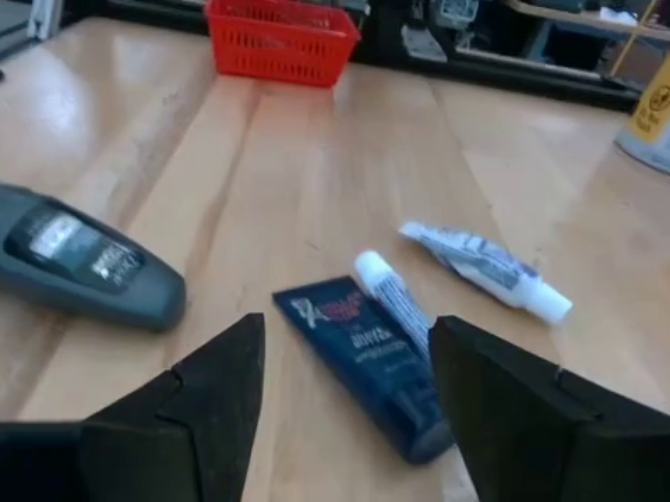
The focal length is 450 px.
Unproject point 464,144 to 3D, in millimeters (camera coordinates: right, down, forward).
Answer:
(118, -99, 429)

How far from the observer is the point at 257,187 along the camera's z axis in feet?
0.991

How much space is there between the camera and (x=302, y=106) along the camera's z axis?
0.427 meters

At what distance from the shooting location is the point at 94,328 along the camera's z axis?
0.621 feet

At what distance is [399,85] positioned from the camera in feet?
1.727

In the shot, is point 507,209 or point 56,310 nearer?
point 56,310

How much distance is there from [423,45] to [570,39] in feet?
6.212

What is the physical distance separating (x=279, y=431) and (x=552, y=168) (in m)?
0.362

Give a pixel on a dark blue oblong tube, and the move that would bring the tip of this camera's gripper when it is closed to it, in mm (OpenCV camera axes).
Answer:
[369,364], offset (10, 25, 68)

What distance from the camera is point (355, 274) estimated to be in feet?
0.831

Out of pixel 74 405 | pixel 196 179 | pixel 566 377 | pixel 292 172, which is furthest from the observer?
pixel 292 172

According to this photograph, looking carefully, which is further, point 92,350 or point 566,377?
point 92,350

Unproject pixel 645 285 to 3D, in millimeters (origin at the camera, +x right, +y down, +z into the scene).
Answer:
(198, 22, 303)

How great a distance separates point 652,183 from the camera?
44.2 cm

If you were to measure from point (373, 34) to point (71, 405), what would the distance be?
526 millimetres

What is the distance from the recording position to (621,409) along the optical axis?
64 millimetres

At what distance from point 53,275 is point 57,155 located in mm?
155

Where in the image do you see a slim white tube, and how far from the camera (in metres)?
(485, 269), 0.254 metres

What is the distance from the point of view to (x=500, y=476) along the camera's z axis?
0.078 m
